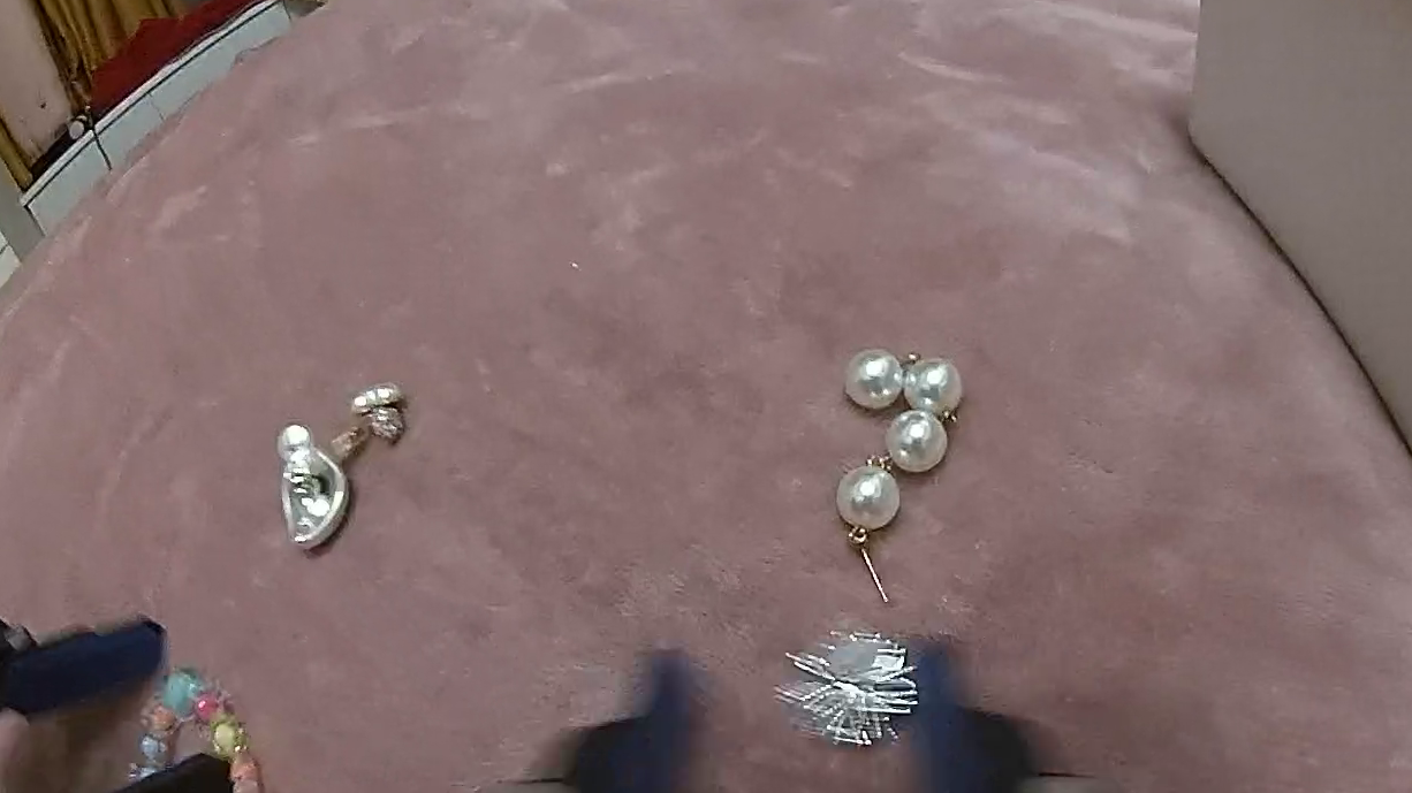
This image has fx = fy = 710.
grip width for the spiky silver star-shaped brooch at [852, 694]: 2.2 centimetres
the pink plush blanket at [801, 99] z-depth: 20.6 centimetres
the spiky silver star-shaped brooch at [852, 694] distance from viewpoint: 10.6 centimetres
